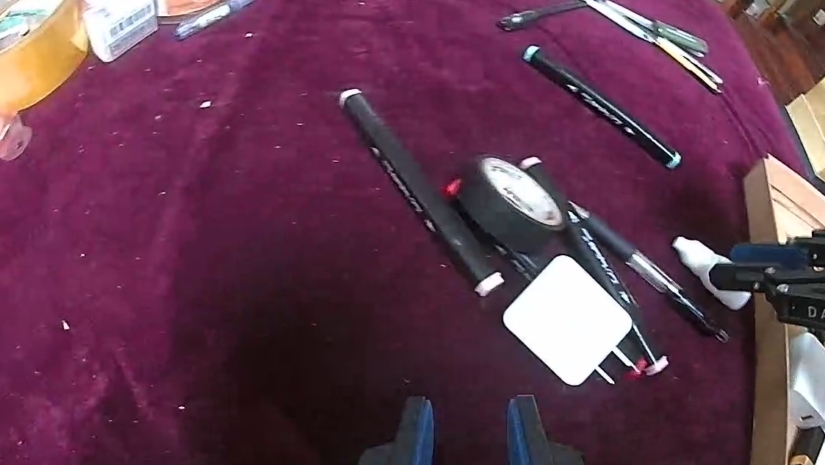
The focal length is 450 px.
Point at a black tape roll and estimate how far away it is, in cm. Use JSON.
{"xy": [500, 198], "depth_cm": 21.1}
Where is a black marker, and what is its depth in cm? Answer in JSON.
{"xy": [549, 68], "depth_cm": 32.1}
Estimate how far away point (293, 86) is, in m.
0.250
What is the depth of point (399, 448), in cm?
9.6
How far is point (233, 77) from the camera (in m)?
0.240
